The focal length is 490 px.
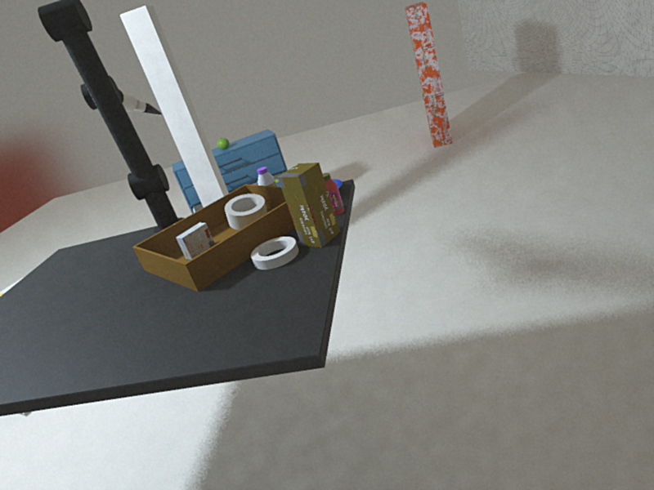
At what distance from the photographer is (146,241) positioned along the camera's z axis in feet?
4.444

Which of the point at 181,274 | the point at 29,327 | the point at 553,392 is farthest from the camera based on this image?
the point at 553,392

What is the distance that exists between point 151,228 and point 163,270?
49.3 centimetres

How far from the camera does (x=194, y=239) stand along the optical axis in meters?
1.327

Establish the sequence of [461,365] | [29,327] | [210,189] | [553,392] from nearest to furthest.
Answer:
1. [29,327]
2. [553,392]
3. [461,365]
4. [210,189]

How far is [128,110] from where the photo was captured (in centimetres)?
173.8

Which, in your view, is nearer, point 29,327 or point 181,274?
point 181,274

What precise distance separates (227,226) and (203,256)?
0.337 metres

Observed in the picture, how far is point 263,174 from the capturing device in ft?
4.896

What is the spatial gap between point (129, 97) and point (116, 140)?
398 millimetres

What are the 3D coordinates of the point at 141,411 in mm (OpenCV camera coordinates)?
(-772, 690, 2054)

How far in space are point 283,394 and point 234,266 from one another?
0.858 meters

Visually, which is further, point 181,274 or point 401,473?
point 401,473

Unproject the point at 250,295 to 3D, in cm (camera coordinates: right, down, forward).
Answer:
(-16.4, 10.8, 106.4)

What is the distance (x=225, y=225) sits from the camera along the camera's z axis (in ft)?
4.884

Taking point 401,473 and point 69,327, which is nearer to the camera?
point 69,327

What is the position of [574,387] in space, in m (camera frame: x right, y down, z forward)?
(0.766, 0.442, 1.534)

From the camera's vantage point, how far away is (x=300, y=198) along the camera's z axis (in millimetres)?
1125

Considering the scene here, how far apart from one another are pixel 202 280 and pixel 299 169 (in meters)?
0.344

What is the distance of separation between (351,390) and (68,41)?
1.396 meters

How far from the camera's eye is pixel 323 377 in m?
1.911

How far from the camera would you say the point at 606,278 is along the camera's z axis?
6.375 ft

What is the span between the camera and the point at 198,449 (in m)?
1.765
